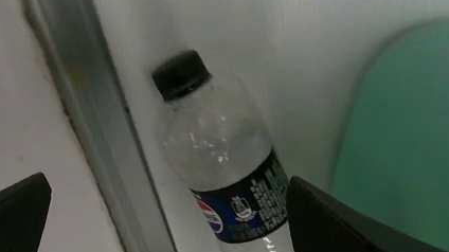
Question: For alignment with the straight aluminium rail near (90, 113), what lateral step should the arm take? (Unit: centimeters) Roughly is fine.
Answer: 6 to the left

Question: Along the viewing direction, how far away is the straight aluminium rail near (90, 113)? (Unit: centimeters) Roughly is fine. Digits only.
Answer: 28

